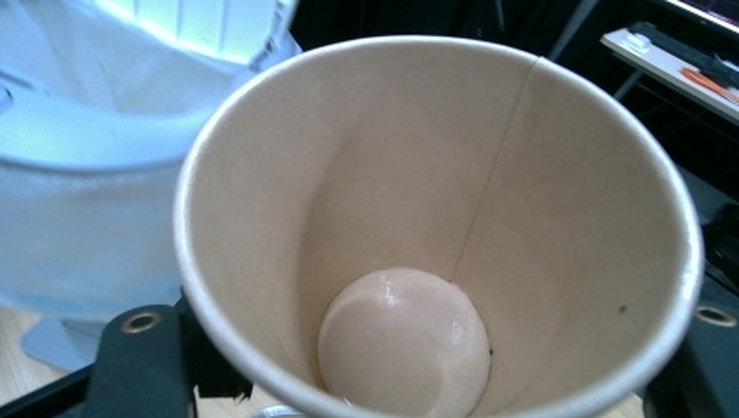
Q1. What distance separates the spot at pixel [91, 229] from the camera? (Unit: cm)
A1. ~19.3 centimetres.

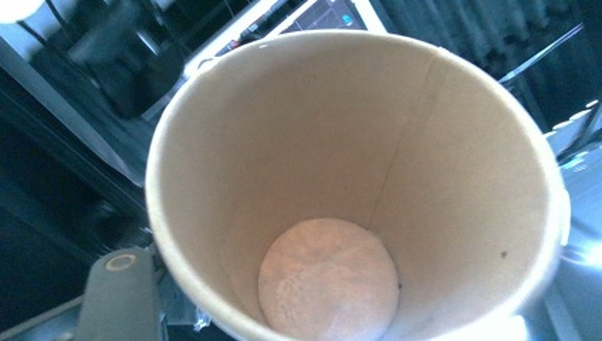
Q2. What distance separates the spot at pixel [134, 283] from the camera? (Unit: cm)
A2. ~6.0 centimetres.

